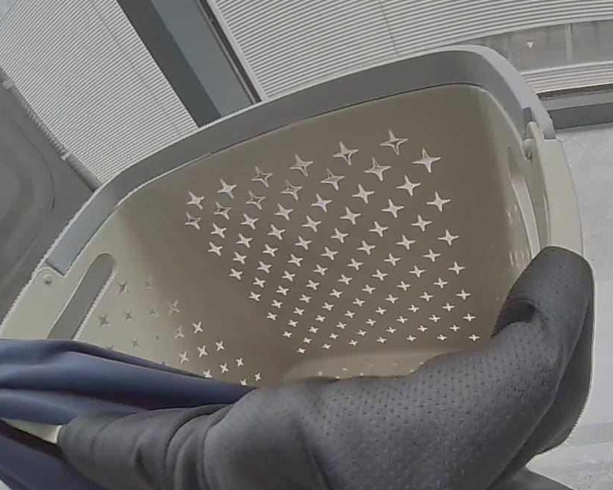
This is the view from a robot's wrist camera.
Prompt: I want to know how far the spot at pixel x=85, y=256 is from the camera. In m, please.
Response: The camera is 0.354 metres from the spot at pixel x=85, y=256.

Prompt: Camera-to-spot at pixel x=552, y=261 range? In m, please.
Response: About 0.081 metres from the camera.

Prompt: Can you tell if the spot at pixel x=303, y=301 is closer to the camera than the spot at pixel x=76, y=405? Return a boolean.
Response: false

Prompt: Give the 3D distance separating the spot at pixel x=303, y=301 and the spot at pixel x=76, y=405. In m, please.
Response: Close to 0.280 metres.

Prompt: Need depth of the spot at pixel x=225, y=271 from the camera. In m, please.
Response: Somewhere near 0.444 metres.

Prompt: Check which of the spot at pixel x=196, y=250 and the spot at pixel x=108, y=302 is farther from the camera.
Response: The spot at pixel x=196, y=250, I'd say.

